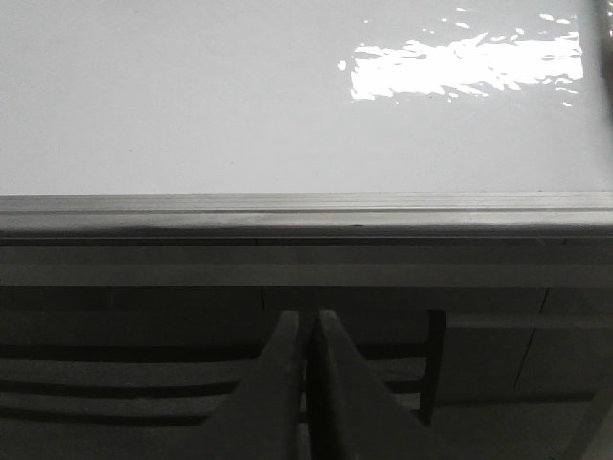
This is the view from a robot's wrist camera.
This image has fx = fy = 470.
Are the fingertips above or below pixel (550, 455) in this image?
above
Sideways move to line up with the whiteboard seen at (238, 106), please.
34 mm to the left
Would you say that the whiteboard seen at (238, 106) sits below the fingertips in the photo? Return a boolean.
false
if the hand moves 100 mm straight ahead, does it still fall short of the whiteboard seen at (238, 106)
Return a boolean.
true
